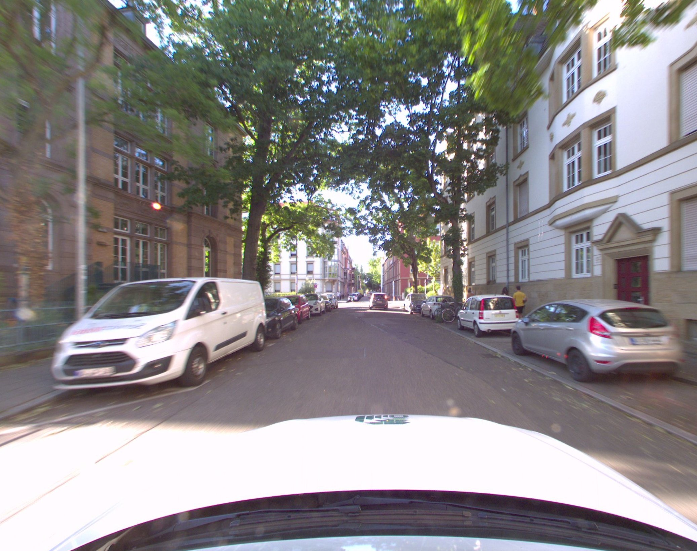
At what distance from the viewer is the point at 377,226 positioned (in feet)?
96.4

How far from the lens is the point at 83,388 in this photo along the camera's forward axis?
5.60 metres

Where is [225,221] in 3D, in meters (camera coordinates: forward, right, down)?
(27.12, -9.64, -4.13)

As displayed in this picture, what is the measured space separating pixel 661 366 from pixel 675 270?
409 cm

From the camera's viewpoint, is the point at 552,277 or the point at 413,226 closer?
the point at 552,277

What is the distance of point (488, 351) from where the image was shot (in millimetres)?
8534

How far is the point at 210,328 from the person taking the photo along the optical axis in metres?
6.49

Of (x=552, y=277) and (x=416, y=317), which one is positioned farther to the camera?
(x=416, y=317)

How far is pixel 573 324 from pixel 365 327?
903 cm

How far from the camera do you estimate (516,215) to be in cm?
1604

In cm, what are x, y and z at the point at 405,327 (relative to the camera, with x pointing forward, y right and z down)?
(1402, 253, 223)

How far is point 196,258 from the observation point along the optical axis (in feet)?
76.4

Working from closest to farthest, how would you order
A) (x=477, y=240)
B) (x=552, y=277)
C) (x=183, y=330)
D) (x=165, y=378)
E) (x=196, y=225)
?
(x=165, y=378)
(x=183, y=330)
(x=552, y=277)
(x=477, y=240)
(x=196, y=225)

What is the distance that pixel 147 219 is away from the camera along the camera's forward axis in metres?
20.0

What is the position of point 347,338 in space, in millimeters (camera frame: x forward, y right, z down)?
(10733, -1, 2064)

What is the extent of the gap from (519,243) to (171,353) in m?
15.5

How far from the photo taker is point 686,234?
285 inches

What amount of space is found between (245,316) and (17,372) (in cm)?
413

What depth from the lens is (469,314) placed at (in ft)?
40.0

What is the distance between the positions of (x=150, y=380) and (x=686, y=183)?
11.8 metres

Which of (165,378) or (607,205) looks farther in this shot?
(607,205)

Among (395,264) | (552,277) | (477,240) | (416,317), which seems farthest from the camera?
(395,264)

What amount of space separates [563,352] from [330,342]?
6.39 metres
